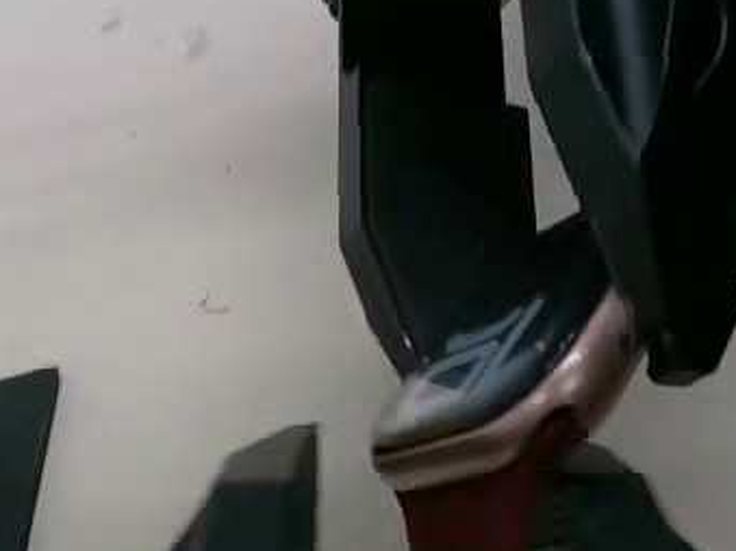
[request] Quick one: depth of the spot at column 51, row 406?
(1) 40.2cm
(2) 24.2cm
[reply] (2)
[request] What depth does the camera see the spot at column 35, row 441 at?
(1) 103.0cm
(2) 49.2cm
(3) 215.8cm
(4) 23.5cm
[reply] (4)
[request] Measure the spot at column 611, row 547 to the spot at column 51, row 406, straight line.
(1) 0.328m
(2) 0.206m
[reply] (2)
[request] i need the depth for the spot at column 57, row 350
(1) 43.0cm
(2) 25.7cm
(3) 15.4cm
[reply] (2)
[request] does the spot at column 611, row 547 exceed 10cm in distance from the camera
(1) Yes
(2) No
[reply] (2)
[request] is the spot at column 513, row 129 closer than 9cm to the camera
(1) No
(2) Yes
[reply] (1)
